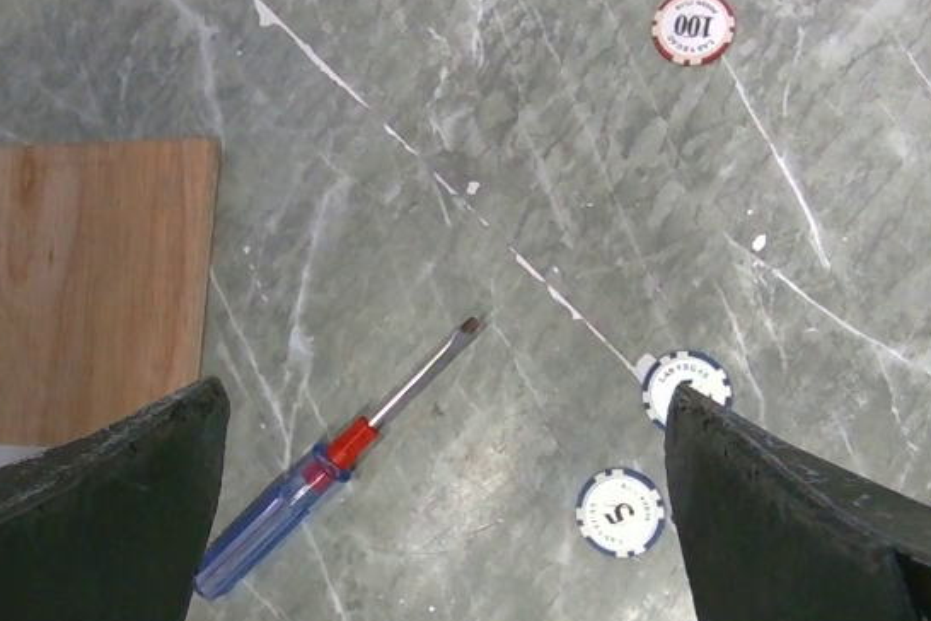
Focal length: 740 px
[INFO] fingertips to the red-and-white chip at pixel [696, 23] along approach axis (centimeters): 26.4
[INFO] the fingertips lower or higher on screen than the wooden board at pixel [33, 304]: lower
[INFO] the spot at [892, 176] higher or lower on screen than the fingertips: higher
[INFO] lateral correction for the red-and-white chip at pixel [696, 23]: right
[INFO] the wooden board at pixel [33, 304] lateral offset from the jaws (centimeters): 24.2 to the left
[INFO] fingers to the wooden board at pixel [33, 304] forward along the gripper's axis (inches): 7.0
